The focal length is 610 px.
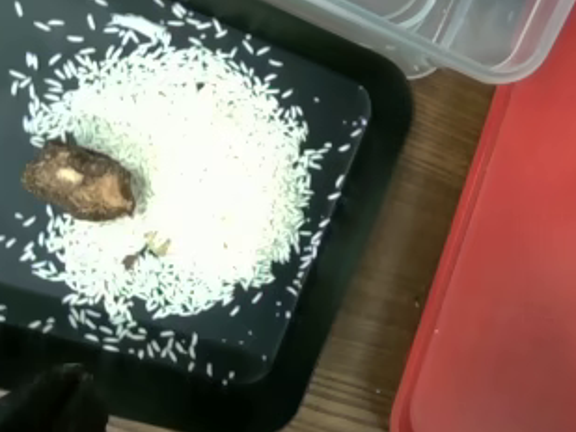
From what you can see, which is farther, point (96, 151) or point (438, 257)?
point (438, 257)

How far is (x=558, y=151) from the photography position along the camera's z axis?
315mm

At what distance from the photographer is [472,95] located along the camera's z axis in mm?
307

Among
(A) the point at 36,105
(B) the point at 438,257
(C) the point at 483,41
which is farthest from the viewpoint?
(B) the point at 438,257

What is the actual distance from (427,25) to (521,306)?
0.541ft

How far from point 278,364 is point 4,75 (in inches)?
7.21

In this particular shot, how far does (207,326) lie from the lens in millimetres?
312

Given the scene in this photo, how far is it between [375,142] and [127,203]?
0.117 metres

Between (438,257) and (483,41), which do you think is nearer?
(483,41)

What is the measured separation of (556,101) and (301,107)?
0.459ft

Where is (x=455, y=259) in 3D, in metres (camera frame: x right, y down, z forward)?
(0.091, 0.024, 0.320)

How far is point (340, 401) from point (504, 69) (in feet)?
0.669

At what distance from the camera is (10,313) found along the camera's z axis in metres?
0.302

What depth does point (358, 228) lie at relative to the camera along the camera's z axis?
0.297m

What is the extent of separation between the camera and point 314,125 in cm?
29.8

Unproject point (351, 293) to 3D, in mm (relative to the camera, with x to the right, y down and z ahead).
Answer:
(34, 40, 320)

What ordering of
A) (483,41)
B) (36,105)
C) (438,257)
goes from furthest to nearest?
1. (438,257)
2. (36,105)
3. (483,41)

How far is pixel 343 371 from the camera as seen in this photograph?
1.077 feet

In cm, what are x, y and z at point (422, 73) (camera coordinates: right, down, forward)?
(6.8, -7.3, 29.9)

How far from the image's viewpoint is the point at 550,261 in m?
0.327

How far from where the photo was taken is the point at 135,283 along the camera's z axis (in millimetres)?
304

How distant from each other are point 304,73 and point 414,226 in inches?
3.87
